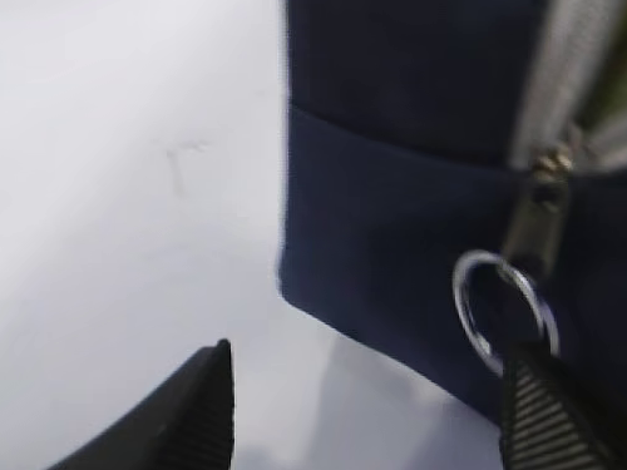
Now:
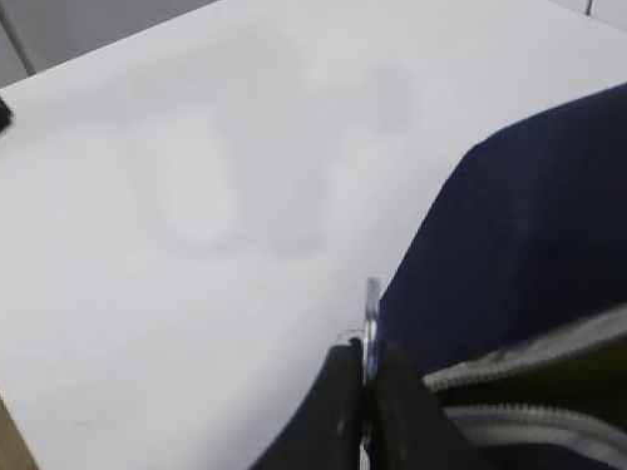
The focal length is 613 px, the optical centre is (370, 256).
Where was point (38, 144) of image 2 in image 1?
out of view
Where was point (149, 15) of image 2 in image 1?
out of view
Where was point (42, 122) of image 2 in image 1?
out of view
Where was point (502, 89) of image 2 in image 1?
out of view
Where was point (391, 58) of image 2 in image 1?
out of view
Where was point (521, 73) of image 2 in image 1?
out of view
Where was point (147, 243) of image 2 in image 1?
out of view
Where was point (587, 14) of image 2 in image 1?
out of view
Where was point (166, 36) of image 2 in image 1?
out of view
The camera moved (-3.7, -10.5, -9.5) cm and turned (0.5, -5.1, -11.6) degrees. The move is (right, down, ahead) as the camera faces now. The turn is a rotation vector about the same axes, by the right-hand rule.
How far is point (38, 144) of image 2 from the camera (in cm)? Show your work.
Same point in image 1: out of view, so can't triangulate
Depth by eye ≈ 51.2 cm
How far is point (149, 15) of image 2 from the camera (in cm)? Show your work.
Same point in image 1: out of view, so can't triangulate
Depth by eye ≈ 109.2 cm
